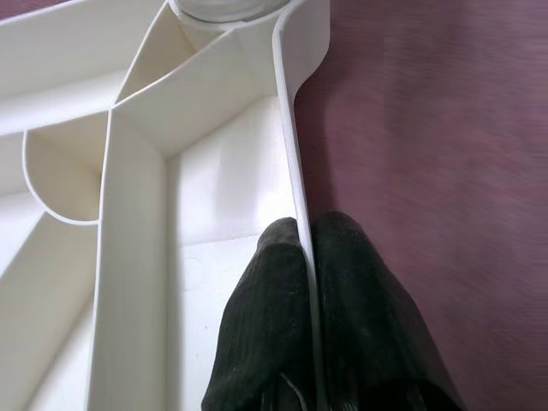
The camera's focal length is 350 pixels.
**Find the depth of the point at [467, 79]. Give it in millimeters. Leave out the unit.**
137

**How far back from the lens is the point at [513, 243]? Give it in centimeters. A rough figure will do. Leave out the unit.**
11

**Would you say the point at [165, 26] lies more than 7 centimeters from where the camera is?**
Yes

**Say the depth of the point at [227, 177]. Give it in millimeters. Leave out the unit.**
146

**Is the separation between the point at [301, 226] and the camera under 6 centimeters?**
No

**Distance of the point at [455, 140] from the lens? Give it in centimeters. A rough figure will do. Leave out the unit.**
13

